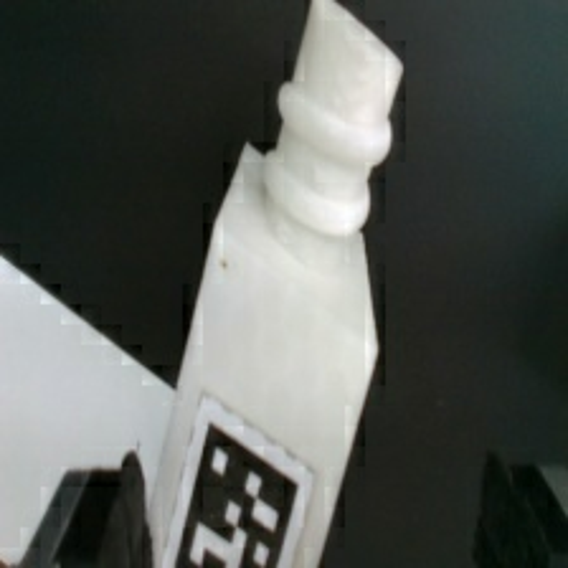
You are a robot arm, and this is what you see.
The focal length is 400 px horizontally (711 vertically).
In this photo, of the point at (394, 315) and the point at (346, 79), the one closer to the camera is the point at (346, 79).
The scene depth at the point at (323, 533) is 8.5 cm.
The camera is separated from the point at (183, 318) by 11.5 cm.
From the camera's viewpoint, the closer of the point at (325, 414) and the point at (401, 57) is the point at (325, 414).
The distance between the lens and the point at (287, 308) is 8.0 cm.
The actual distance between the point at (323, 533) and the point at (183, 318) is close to 5.3 cm.
